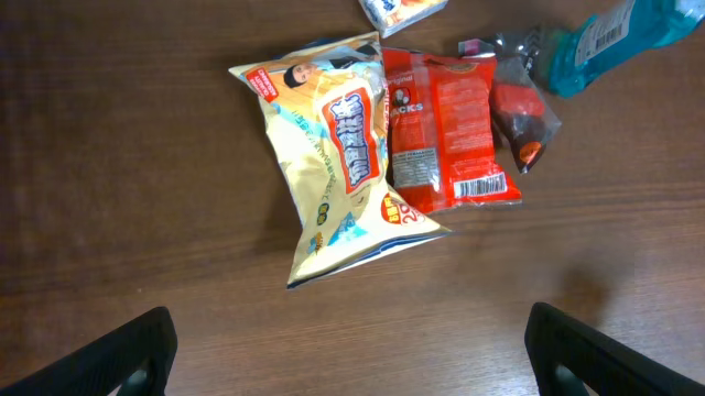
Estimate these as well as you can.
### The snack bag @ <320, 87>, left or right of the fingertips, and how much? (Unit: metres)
About 0.026 metres to the left.

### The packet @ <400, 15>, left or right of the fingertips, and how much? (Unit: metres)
About 0.043 metres to the right.

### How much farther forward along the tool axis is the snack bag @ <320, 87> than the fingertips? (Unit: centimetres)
Still 22.5 centimetres.

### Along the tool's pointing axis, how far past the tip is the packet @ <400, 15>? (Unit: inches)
About 11.8 inches, forward only.

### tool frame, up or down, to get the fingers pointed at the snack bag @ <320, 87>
Move up.

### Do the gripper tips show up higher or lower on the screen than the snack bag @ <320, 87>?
In the picture, the gripper tips appear lower than the snack bag @ <320, 87>.

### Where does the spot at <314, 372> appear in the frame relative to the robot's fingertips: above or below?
In the frame, the spot at <314, 372> is below the robot's fingertips.

